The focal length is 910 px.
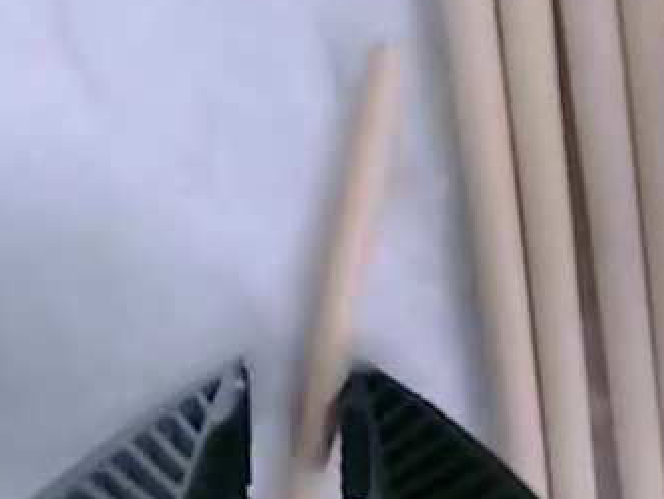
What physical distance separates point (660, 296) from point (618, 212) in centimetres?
1.4

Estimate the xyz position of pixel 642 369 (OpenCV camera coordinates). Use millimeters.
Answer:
(42, 16, 125)

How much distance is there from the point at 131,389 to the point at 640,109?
79 mm

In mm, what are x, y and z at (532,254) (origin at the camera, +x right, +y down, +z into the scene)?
(26, 1, 120)

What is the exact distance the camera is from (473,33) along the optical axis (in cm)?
10.8

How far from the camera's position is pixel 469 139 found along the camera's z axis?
0.113 m

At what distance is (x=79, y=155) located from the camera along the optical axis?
0.117m

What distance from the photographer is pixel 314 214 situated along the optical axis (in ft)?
0.396

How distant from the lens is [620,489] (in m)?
0.136

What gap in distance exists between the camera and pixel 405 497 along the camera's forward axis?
102 millimetres

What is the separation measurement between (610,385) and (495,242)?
0.028m

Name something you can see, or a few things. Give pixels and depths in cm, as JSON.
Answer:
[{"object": "single chopstick", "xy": [345, 222], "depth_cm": 12.0}]

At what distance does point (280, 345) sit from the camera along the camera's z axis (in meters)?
0.128

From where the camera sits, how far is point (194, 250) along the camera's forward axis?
0.123 m
